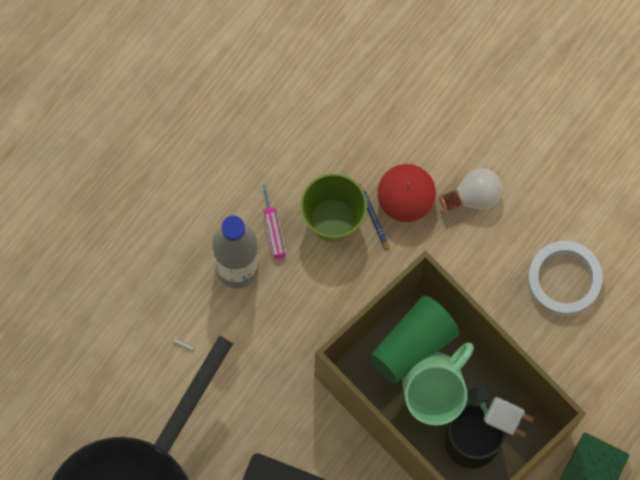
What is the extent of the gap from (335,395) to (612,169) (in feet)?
1.674

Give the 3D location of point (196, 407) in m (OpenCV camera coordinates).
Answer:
(-0.169, 0.229, 3.149)

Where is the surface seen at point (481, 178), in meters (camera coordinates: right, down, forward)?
(0.223, -0.085, 3.174)

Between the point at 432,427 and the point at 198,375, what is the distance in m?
0.344

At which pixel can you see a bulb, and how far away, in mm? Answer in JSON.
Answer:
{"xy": [474, 191], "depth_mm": 3173}

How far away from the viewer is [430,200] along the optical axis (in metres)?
3.165

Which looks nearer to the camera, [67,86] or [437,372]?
[437,372]

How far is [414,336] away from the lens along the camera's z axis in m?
3.006

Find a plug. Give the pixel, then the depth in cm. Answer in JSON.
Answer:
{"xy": [506, 417], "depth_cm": 302.2}

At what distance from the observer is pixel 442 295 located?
3.117m

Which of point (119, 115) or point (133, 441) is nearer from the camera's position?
point (133, 441)

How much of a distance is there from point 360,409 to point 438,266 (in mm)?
216

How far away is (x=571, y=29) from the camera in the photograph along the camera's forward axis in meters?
3.287

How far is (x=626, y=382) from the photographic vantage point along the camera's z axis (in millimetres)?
3165

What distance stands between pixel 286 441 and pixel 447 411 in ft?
0.800

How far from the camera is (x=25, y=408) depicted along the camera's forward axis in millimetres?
3146

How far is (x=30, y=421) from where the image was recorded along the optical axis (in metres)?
3.142

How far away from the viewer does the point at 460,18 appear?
3.289m

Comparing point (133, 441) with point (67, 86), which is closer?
point (133, 441)
